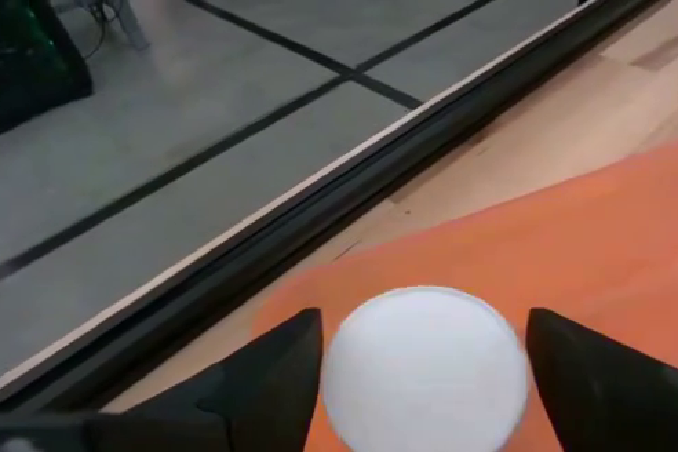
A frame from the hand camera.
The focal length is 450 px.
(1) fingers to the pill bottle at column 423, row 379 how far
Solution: 18 millimeters
